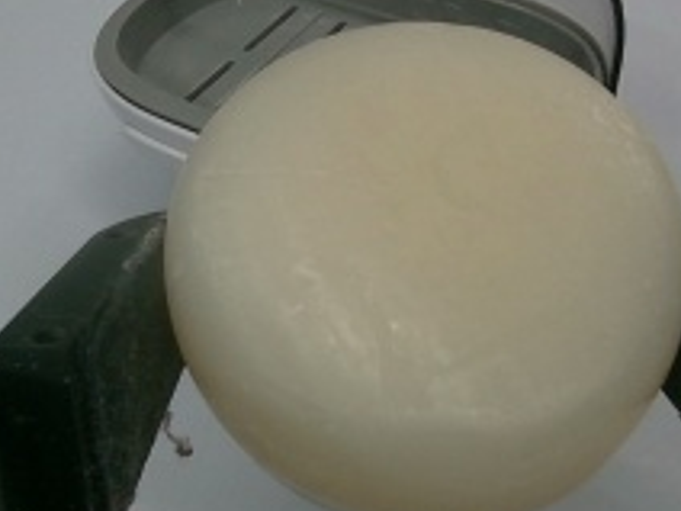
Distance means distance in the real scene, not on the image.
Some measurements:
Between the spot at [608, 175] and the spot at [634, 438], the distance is 4.0 inches.
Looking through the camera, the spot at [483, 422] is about 2.7 inches away.
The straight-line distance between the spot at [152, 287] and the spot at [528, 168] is 1.8 inches.
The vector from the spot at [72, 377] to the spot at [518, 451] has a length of 1.7 inches.
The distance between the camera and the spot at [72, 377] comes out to 2.6 inches.
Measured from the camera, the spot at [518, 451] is 2.7 inches away.
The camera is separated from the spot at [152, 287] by 3.3 inches.
